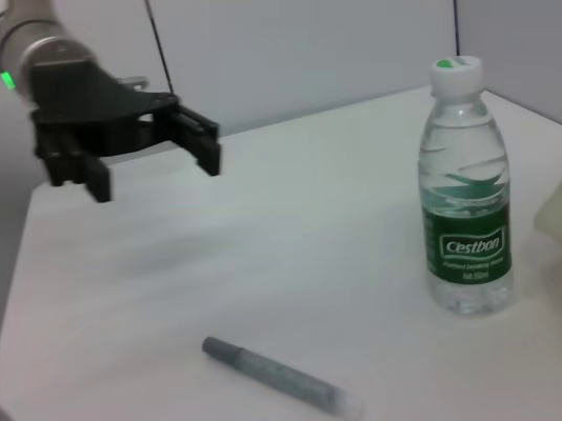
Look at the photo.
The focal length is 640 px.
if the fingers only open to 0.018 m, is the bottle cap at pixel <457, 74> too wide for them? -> Yes
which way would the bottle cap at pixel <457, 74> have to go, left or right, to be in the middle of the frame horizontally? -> Left
